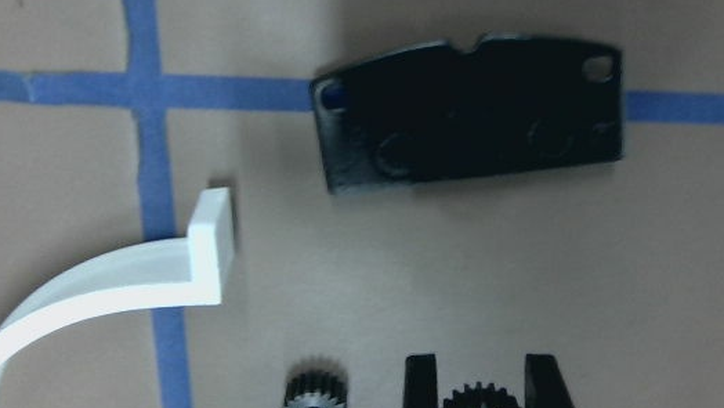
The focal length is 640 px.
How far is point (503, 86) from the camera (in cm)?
17.8
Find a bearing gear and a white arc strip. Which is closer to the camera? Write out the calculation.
Bearing gear: pixel (314, 407), depth ≈ 21.4 cm
White arc strip: pixel (180, 271), depth ≈ 17.7 cm
Comparison: 17.7 < 21.4
Closer: white arc strip
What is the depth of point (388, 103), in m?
0.176
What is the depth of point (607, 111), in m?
0.183
